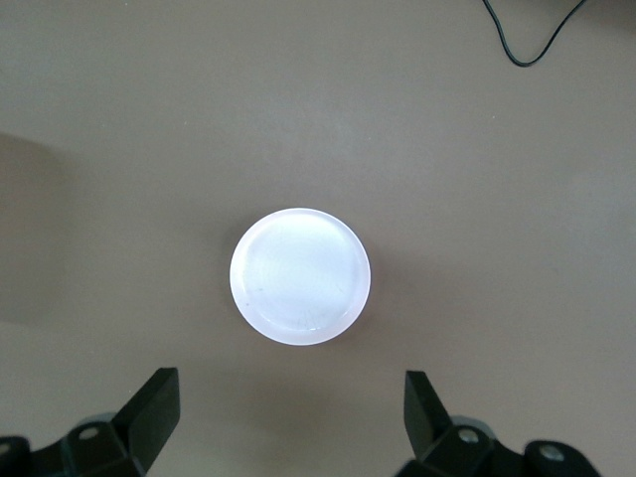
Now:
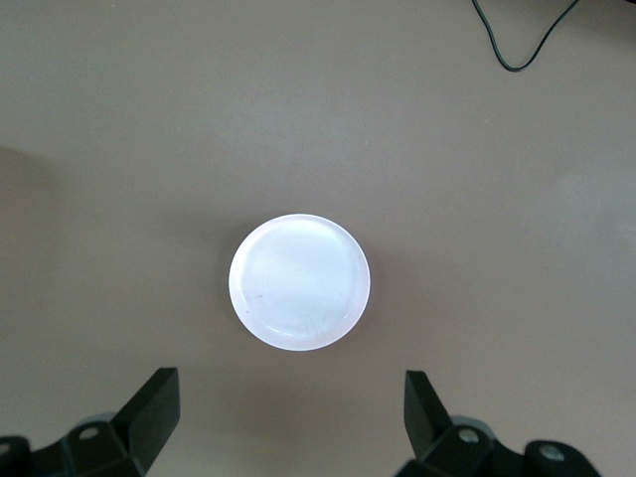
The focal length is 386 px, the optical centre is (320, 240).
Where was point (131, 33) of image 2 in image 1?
[142, 29]
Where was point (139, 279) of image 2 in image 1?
[144, 269]
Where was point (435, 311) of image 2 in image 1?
[437, 310]
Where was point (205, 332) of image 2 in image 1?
[206, 323]
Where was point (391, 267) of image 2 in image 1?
[392, 264]
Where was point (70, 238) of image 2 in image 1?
[79, 227]
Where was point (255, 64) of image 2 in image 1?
[261, 59]
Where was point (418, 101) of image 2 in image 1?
[423, 97]
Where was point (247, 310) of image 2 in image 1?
[248, 303]
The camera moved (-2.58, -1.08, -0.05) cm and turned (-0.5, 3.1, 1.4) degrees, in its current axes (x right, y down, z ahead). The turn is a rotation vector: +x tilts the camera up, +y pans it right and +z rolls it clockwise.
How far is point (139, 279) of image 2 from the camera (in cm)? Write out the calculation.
In image 1: (144, 269)
Lens distortion: small
Corrected for the turn = (144, 269) rotated by (0.5, -3.1, -1.4) degrees = (119, 271)
Shift in x = 119 − 139 = -20 px
Pixels from centre = 119 − 320 = -201 px
Depth = (focal length × move right − pixels from centre × move ahead) / shift = (386 × (-2.58) − (-201) × (-0.05)) / (-20) = (-995.88 − 10.05) / (-20) = -1005.93 / (-20) = 50.3 cm
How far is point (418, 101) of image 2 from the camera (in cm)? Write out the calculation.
In image 1: (423, 97)
Lens distortion: small
Corrected for the turn = (423, 97) rotated by (0.5, -3.1, -1.4) degrees = (398, 93)
Shift in x = 398 − 418 = -20 px
Pixels from centre = 398 − 320 = 78 px
Depth = (focal length × move right − pixels from centre × move ahead) / shift = (386 × (-2.58) − 78 × (-0.05)) / (-20) = (-995.88 − (-3.9)) / (-20) = -991.98 / (-20) = 49.6 cm
